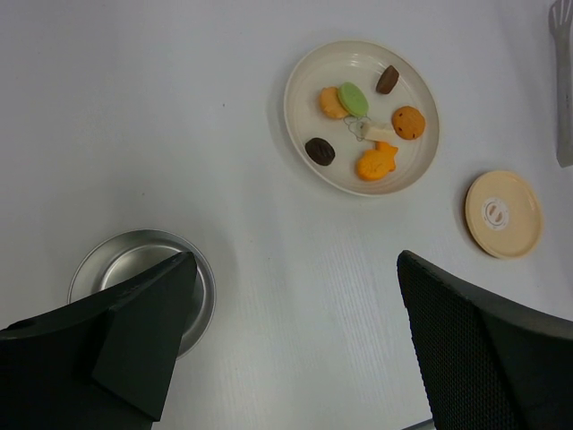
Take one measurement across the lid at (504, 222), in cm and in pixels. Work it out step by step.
Physical span ≈ 11.4 cm
Opposite edges: (504, 171), (504, 258)
Apparent span = 258 - 171 = 87 px
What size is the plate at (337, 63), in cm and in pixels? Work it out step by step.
Physical span ≈ 19.6 cm
Opposite edges: (302, 59), (420, 176)
Apparent span = sqrt((420 - 302)^2 + (176 - 59)^2) = 166 px
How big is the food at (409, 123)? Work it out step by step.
Physical span ≈ 4.3 cm
Opposite edges: (396, 110), (420, 134)
Apparent span = sqrt((420 - 396)^2 + (134 - 110)^2) = 34 px
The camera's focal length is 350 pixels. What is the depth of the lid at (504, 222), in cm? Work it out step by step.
Distance = focal length * physical span / apparent span = 350 * 11.4 / 87 = 45.9 cm
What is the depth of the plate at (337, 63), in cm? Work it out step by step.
Distance = focal length * physical span / apparent span = 350 * 19.6 / 166 = 41.3 cm
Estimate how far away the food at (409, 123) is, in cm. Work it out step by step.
Distance = focal length * physical span / apparent span = 350 * 4.3 / 34 = 44.3 cm
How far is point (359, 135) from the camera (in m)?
0.42
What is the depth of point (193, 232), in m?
0.36
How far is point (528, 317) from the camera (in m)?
0.08
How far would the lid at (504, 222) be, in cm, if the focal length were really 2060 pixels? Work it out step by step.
Distance = focal length * physical span / apparent span = 2060 * 11.4 / 87 = 269.9 cm
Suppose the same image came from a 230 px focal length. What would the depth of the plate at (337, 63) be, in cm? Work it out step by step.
Distance = focal length * physical span / apparent span = 230 * 19.6 / 166 = 27.2 cm
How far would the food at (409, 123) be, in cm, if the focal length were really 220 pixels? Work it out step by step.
Distance = focal length * physical span / apparent span = 220 * 4.3 / 34 = 27.8 cm
